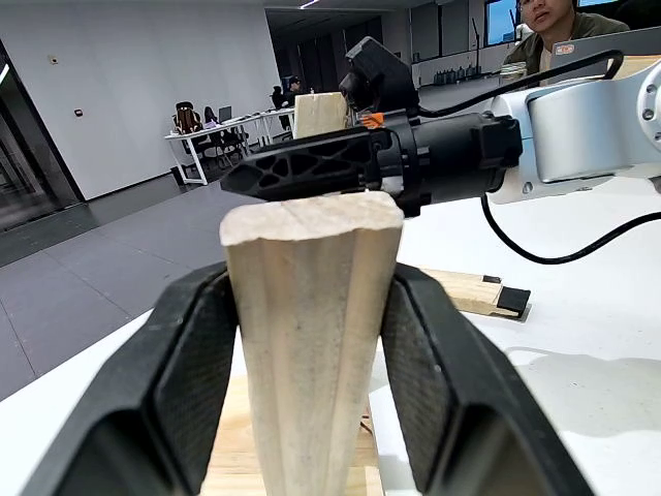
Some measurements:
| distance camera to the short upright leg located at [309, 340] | 8 centimeters |
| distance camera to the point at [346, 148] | 15 centimeters |
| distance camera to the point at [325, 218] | 8 centimeters |
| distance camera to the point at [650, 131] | 16 centimeters |
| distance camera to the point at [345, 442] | 11 centimeters |
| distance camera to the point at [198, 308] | 7 centimeters |
